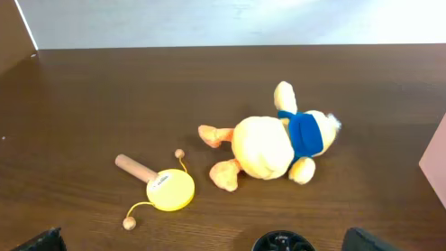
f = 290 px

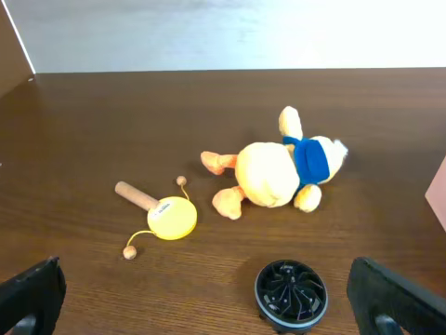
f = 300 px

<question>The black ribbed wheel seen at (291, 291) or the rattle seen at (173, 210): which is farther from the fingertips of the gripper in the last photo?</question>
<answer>the rattle</answer>
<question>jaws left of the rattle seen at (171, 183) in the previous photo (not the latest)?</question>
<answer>no</answer>
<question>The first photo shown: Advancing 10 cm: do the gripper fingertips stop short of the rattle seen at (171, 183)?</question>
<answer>yes</answer>
